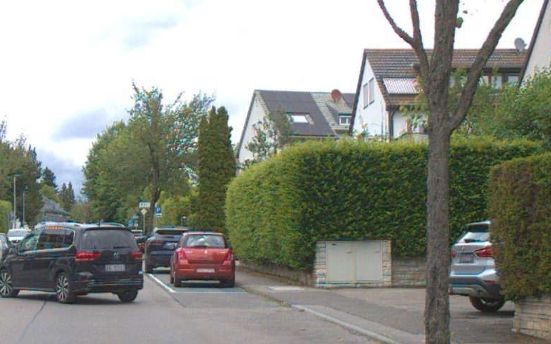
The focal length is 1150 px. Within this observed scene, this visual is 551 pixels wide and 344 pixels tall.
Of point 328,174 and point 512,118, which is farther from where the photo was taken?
point 512,118

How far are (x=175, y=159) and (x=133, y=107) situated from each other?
431cm

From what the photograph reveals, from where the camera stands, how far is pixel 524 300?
651 inches

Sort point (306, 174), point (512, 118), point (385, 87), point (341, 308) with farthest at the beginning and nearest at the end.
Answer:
point (385, 87) > point (512, 118) > point (306, 174) > point (341, 308)

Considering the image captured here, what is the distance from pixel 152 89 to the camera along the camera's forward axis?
6421cm

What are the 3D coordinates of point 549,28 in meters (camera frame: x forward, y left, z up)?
(49.02, -11.11, 5.59)

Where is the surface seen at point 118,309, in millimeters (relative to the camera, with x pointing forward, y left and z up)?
(22455, 3081, -2588)

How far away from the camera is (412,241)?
31.7 metres

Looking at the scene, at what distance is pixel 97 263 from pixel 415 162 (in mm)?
11140

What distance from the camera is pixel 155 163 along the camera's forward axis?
62404mm

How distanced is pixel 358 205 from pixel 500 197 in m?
14.7

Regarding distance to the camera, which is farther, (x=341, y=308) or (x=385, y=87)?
(x=385, y=87)

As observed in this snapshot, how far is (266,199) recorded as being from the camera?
34.9 m

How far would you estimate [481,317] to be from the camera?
19339mm

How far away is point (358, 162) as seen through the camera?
31362 mm

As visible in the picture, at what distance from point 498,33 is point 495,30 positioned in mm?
42

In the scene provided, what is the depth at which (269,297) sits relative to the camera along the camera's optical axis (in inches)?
1031

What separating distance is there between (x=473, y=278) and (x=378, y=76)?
50.3 meters

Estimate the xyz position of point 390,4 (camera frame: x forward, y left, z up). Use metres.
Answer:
(10.46, -1.01, 1.41)

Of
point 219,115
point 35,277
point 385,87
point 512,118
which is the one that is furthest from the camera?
point 385,87

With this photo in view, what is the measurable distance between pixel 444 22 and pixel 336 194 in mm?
21035

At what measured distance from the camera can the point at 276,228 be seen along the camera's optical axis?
33584 millimetres
